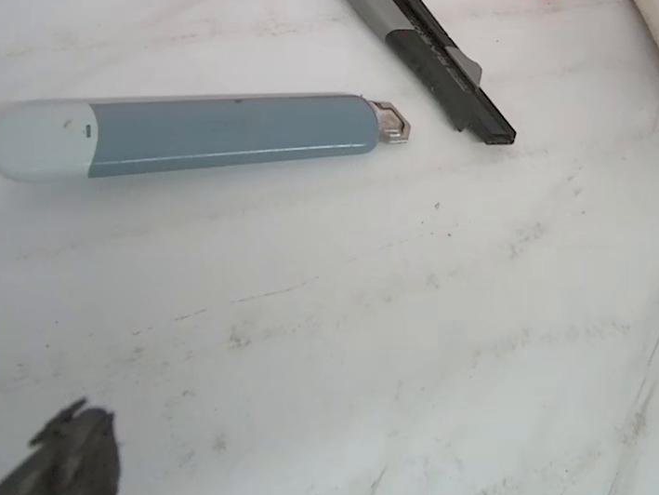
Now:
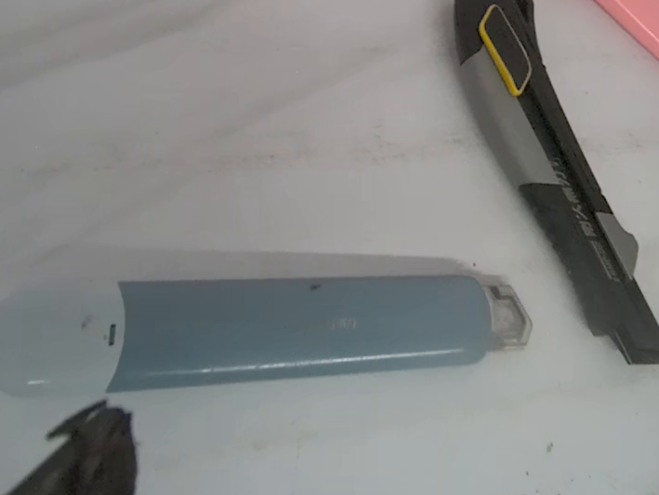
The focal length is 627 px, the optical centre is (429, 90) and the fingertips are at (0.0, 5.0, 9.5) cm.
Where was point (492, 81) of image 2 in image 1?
out of view
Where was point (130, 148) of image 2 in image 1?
[80, 36]
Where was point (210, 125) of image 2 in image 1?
[141, 18]
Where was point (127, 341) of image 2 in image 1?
[100, 141]
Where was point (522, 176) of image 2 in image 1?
[386, 27]
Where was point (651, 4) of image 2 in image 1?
out of view
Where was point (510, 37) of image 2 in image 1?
out of view
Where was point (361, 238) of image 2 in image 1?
[270, 84]
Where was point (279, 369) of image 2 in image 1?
[221, 158]
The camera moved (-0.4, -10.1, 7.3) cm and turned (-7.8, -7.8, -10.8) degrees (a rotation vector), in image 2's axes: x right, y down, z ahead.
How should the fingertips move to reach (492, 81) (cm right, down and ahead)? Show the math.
Match in image 1: out of view, so can't triangulate
Estimated depth ≈ 23.8 cm
Right of the camera = (x − centre x) × depth ÷ focal length = (492 − 429) × 23.8 ÷ 627 = 2.4 cm
Down from the camera = (y − centre y) × depth ÷ focal length = (81 − 90) × 23.8 ÷ 627 = -0.3 cm
Offset = (right, down, depth) − fingertips = (2.4, -0.3, 23.8) − (0.0, 5.0, 9.5) = (2.4, -5.3, 14.3) cm
Between the fingers? no
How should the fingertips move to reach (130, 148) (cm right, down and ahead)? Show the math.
Match in image 1: (80, 36)
Lens distortion: small
With the camera's turn undone = (80, 36) rotated by (7.8, 7.8, 10.8) degrees = (200, -100)
Disparity in y = -100 − 148 = -248 px
Pixels from centre = -100 − 90 = -190 px
Depth = (focal length × move down − pixels from centre × move ahead) ÷ disparity = (627 × (-10.1) − (-190) × 7.3) ÷ (-248) = (-6332.7 − (-1387)) ÷ (-248) = -4945.7 ÷ (-248) = 19.9 cm
Right of the camera = (x − centre x) × depth ÷ focal length = (130 − 429) × 19.9 ÷ 627 = -9.5 cm
Down from the camera = (y − centre y) × depth ÷ focal length = (148 − 90) × 19.9 ÷ 627 = 1.8 cm
Offset = (right, down, depth) − fingertips = (-9.5, 1.8, 19.9) − (0.0, 5.0, 9.5) = (-9.5, -3.2, 10.4) cm
Between the fingers? no
